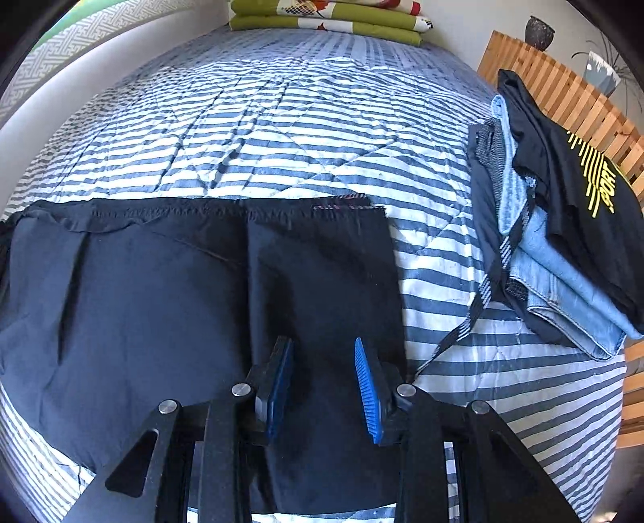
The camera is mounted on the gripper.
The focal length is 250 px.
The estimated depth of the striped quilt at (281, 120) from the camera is 0.251m.
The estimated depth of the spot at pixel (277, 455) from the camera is 0.114m.
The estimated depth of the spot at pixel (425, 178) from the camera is 0.227m.
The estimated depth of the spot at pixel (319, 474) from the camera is 0.110m.
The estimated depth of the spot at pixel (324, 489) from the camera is 0.105m.
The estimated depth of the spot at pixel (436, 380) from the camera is 0.148m.
